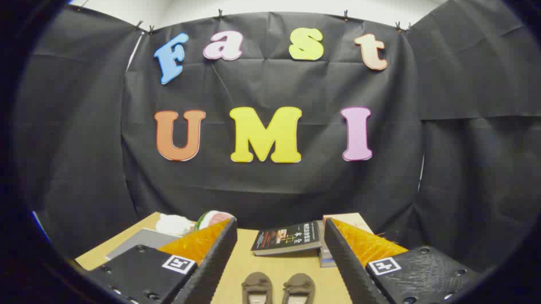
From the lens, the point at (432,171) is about 70.1 cm away.
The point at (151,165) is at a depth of 95.6 cm.
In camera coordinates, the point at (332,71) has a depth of 86.1 cm.
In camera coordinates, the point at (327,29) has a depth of 86.2 cm.
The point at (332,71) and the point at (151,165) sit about 121.6 cm from each other.
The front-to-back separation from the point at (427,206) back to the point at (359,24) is 14.6 cm.
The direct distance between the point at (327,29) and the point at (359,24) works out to 27.4 cm.
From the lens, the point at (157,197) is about 96.8 cm away.
